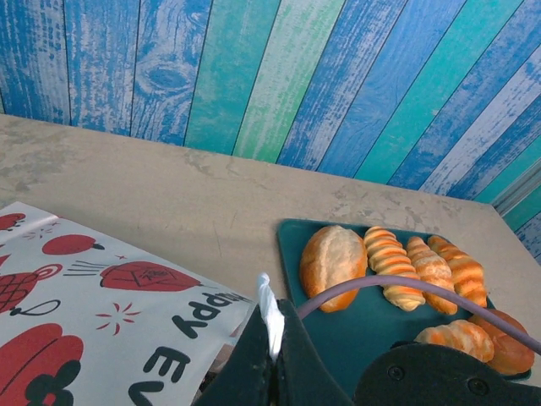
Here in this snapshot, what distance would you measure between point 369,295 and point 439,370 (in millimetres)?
392

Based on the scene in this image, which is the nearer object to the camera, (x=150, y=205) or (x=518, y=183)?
(x=150, y=205)

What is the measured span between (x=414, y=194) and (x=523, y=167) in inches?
12.07

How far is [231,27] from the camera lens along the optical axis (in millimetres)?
497

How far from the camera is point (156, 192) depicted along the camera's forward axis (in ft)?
1.662

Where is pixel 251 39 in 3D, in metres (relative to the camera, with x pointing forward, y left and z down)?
(0.514, 0.032, -0.256)

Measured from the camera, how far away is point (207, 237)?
480 millimetres

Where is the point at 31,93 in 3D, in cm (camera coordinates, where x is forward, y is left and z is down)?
(51.6, 38.0, -17.4)

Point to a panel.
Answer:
(93, 330)

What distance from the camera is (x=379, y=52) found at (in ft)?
1.831

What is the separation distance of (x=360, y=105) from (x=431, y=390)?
22.80 inches

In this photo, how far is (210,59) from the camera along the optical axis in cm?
52.6

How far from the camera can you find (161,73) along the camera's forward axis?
0.528 m

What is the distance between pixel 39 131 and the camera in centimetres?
51.1

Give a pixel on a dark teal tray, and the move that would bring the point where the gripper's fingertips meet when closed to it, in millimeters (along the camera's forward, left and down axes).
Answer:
(355, 326), offset (357, -114, 135)

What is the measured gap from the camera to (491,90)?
0.642 metres

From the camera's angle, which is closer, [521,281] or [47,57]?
[47,57]

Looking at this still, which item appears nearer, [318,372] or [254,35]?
[318,372]

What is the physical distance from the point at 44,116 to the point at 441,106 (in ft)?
2.388
